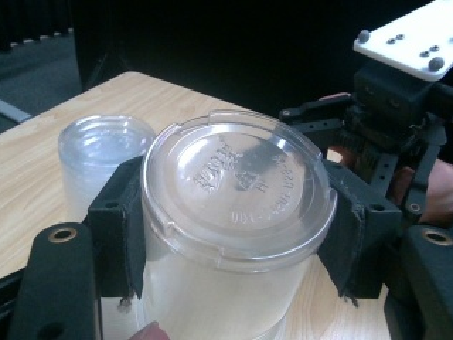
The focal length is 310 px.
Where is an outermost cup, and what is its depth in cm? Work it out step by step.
Pixel: (239, 196)
Endpoints: (146, 225), (329, 225)
Size in the image = 329 - 146 = 183 px
Physical size ~ 4.8 cm
Depth = focal length * physical size / size in the image = 310 * 4.8 / 183 = 8.1 cm
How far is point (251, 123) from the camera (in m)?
0.11
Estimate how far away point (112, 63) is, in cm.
151.7
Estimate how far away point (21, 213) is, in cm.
34.3
